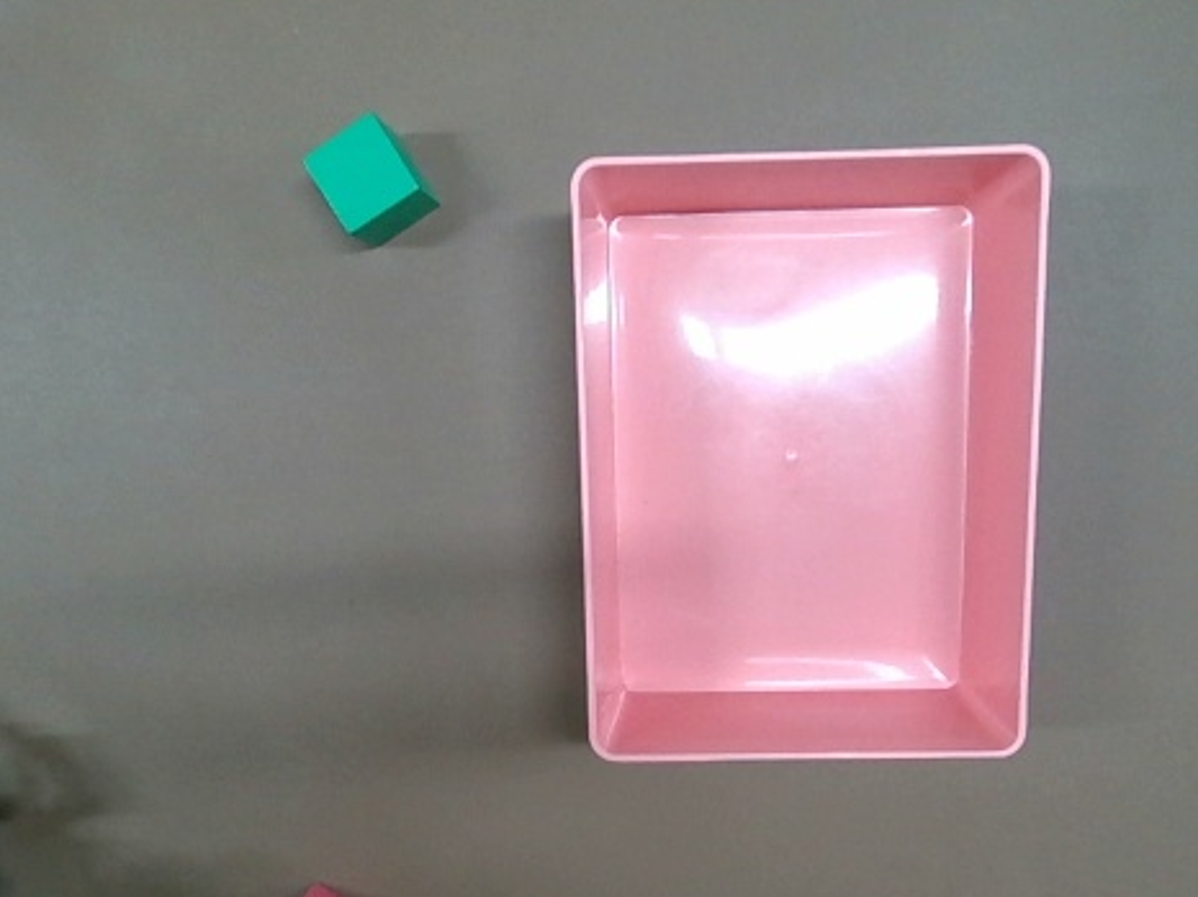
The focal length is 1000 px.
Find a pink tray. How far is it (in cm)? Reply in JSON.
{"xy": [811, 327], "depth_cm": 60.6}
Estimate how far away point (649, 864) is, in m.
0.675
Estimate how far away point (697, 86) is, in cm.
58.5
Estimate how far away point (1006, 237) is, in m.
0.545
